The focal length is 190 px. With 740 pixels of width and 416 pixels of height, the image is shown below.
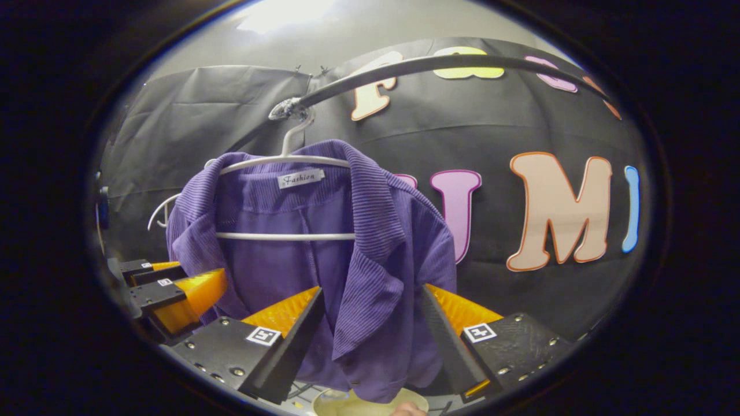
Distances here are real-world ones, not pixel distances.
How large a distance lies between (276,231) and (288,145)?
0.374 feet

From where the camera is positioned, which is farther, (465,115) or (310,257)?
(465,115)

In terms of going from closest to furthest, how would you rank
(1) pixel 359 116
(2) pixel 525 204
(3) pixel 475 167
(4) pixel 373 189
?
(4) pixel 373 189 → (2) pixel 525 204 → (3) pixel 475 167 → (1) pixel 359 116

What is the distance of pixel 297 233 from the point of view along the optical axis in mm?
197

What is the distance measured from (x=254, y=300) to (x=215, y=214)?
130mm

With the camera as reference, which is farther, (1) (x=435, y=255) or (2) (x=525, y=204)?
(2) (x=525, y=204)

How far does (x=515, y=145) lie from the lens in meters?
0.312

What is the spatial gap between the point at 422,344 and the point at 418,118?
1.961 feet

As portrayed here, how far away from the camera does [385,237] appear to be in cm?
17.7

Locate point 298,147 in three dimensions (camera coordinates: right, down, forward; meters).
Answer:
(-0.282, -0.287, 0.632)

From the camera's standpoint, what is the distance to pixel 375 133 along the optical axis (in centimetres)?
53.5

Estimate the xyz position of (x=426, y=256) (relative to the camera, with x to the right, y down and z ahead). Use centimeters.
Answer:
(6.5, 5.8, 20.5)

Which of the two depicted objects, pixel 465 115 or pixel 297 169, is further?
pixel 465 115

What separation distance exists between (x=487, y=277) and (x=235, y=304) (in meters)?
0.502

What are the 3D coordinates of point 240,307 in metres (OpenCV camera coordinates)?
(-0.164, 0.135, 0.157)

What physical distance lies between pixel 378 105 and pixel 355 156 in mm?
502

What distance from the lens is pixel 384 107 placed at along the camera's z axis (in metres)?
0.519

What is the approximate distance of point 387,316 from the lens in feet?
0.555

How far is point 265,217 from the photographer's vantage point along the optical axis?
191 millimetres

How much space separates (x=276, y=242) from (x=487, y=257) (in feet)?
1.424

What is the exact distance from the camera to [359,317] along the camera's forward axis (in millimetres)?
172

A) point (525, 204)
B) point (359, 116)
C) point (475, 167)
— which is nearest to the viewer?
point (525, 204)

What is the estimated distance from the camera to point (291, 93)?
0.637 meters
